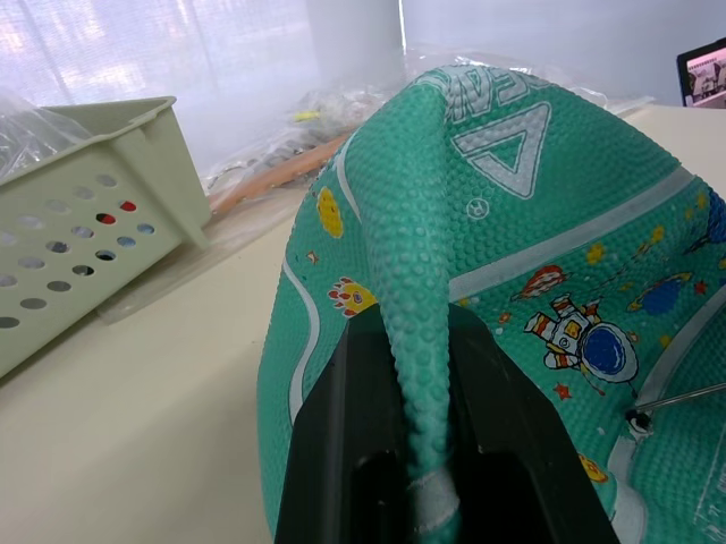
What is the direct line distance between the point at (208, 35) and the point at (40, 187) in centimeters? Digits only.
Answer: 41.9
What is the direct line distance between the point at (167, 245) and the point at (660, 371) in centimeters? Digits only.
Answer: 32.7
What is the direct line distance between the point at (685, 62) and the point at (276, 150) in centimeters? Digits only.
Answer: 84.9
